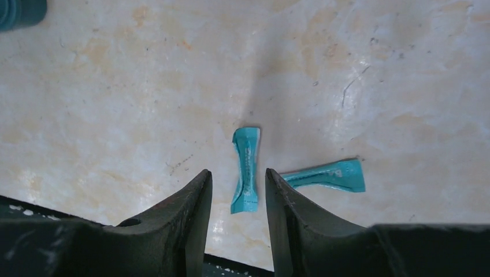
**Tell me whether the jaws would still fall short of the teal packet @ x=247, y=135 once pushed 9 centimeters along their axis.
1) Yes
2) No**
2)

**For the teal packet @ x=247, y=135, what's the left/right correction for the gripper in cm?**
0.6 centimeters right

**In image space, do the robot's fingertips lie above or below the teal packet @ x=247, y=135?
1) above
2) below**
2)

